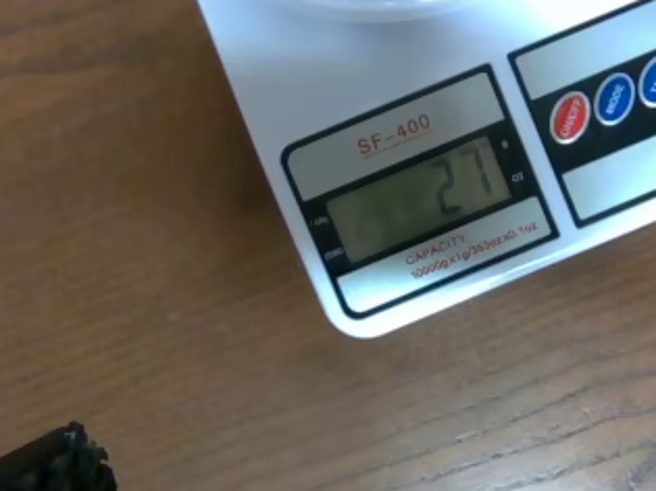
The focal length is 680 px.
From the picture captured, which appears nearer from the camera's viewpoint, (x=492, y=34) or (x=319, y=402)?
(x=492, y=34)

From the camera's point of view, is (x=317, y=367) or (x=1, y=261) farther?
(x=1, y=261)

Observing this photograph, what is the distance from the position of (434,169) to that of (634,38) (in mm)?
70

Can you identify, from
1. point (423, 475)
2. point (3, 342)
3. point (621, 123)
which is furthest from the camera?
point (3, 342)

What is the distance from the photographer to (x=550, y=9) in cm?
19.0

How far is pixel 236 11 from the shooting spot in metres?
0.205

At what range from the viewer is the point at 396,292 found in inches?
7.84

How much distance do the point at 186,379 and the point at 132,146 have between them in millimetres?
78

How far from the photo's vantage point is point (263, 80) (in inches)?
8.00

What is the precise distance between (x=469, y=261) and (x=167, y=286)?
0.098 metres

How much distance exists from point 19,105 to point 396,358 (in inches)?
5.95

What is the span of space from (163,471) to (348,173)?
112 millimetres

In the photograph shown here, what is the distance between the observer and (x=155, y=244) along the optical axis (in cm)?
22.9

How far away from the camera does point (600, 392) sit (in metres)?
0.200

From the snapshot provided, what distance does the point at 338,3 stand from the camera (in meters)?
0.199

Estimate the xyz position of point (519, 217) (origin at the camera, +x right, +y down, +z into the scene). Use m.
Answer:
(0.057, -0.008, 0.193)

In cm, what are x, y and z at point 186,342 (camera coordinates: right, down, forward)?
(-4.4, 3.1, 22.5)

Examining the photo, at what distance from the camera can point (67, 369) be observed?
232mm

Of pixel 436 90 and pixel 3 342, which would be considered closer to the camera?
pixel 436 90

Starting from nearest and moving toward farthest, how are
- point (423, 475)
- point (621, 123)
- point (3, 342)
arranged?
point (621, 123) → point (423, 475) → point (3, 342)

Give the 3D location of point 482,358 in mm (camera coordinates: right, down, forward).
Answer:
(49, 36, 208)

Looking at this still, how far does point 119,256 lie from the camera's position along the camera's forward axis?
0.231 meters

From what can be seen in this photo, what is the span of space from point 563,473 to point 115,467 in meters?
0.141
